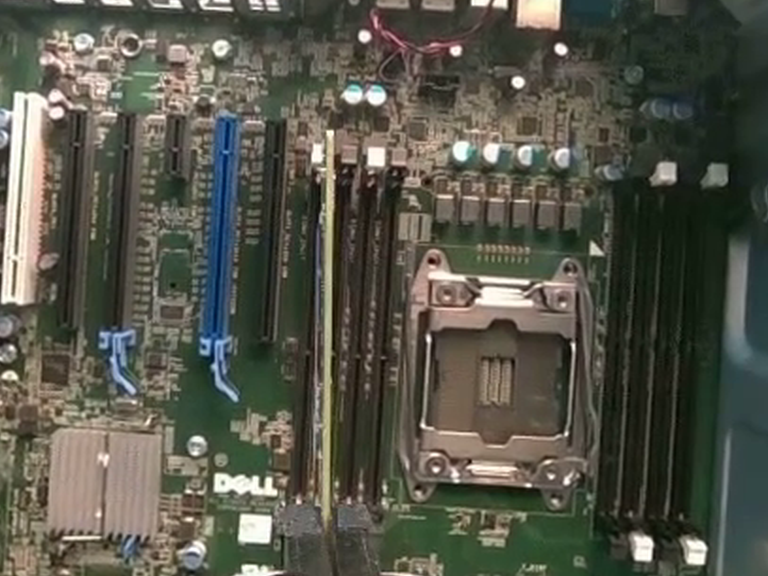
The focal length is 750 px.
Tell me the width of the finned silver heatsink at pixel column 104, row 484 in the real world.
About 45 millimetres.

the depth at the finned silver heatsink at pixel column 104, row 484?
It's 303 millimetres away.

